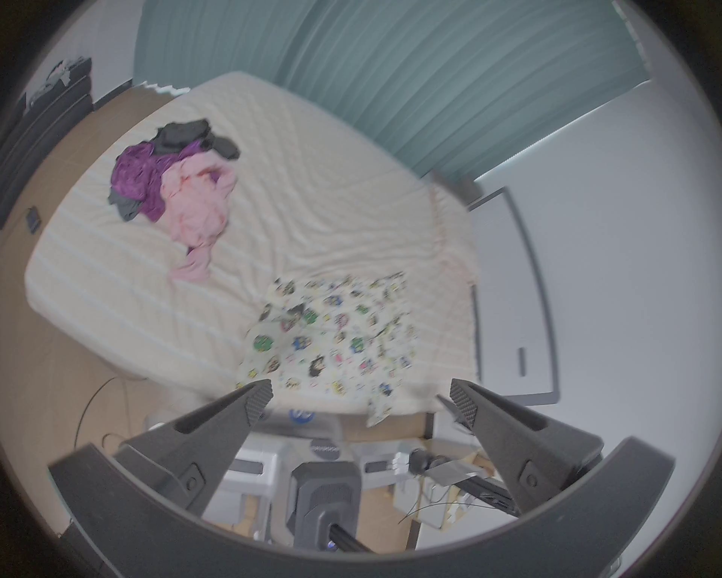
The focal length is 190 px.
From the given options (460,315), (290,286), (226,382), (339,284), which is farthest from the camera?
(460,315)

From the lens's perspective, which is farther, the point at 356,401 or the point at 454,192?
the point at 454,192

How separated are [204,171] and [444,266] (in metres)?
1.170

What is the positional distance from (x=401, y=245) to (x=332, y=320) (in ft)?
1.698

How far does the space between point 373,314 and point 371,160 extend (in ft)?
2.960

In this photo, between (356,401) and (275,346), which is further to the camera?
(356,401)

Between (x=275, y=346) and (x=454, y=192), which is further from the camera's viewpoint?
(x=454, y=192)

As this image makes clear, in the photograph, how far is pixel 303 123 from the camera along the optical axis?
2.587ft

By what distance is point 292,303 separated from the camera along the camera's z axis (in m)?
0.500

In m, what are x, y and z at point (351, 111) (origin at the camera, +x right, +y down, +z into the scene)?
(-0.058, -1.291, 1.115)

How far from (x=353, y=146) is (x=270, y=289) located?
951 mm

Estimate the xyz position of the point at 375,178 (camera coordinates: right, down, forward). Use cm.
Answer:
(8.4, -59.4, 95.9)

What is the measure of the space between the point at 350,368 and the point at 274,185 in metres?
0.660

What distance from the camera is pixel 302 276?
21.95 inches

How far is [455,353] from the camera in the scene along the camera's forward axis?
0.909m

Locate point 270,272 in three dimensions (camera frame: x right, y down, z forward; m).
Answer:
(-0.248, -0.045, 0.514)

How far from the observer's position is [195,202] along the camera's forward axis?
14.69 inches

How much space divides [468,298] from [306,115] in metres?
1.459

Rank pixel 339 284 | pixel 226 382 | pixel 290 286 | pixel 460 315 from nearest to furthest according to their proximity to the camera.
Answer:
pixel 226 382, pixel 290 286, pixel 339 284, pixel 460 315

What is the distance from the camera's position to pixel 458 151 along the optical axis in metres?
1.303

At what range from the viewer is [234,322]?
0.426m

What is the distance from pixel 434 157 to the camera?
1400mm

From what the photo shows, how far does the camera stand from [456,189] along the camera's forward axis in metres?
1.565
